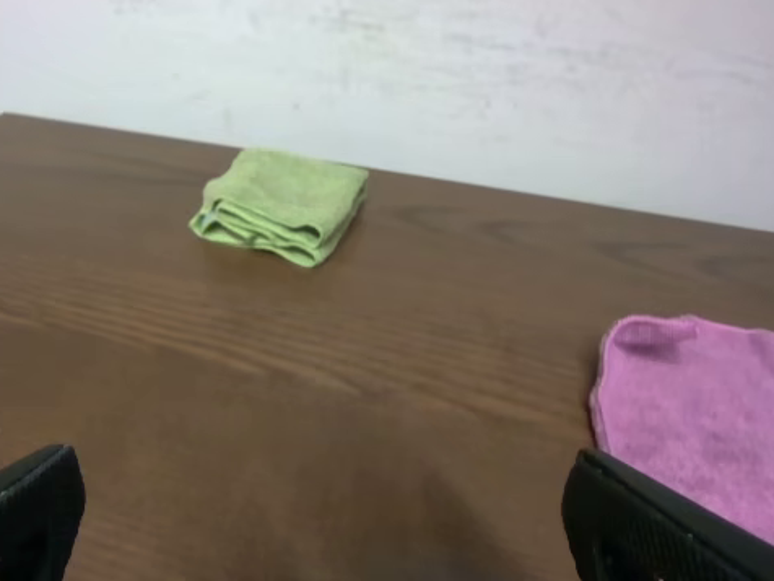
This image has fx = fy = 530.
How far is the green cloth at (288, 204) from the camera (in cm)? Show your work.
Physical span ≈ 12.8 cm
Endpoints: (208, 183), (348, 221)
Apparent span = √((348 - 208)² + (221 - 183)²) = 145 px
Distance = focal length · physical span / apparent span = 530 · 12.8 / 145 = 46.8 cm
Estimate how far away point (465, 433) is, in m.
0.309
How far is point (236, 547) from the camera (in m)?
0.245
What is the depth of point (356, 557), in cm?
24.6
